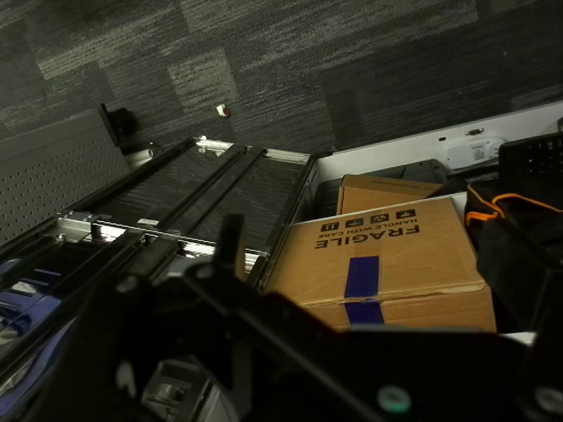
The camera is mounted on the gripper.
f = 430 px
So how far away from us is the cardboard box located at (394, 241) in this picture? About 73.5 centimeters from the camera.
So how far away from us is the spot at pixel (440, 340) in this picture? About 9.3 centimeters from the camera.
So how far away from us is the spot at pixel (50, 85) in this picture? About 160.8 centimeters from the camera.
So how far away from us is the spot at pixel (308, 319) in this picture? About 8.9 centimeters from the camera.
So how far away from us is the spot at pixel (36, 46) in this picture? About 155.8 centimeters from the camera.
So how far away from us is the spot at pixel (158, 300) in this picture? About 10.9 centimeters from the camera.
